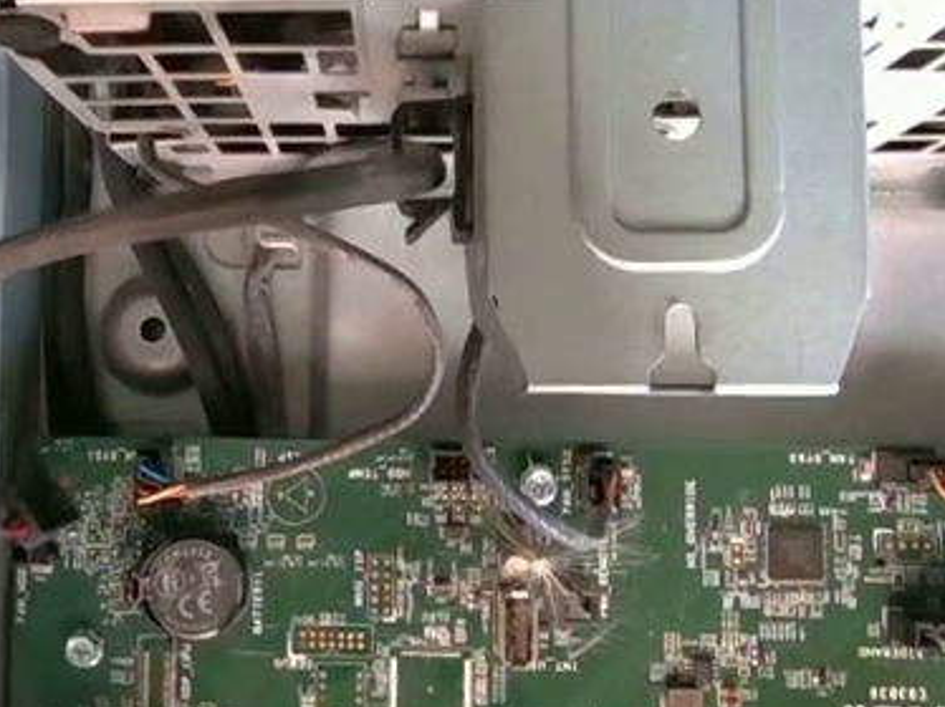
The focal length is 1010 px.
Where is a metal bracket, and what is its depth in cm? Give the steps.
Position in the image: (675, 185)
Edge pixels: (483, 77), (860, 77)
Size in pixels = 860 − 483 = 377 px
Actual size ≈ 4.8 cm
Distance from the camera = focal length × actual size ÷ size in pixels = 1010 × 4.8 ÷ 377 = 12.9 cm
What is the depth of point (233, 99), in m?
0.177
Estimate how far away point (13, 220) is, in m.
0.209
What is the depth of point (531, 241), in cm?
12.7
